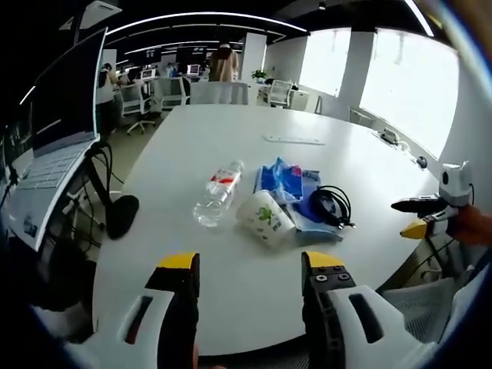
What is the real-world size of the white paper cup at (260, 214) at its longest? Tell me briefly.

3.3 inches, roughly.

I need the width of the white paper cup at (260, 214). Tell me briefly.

Close to 2.3 inches.

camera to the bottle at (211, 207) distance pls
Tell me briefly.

Estimated at 11.0 inches.

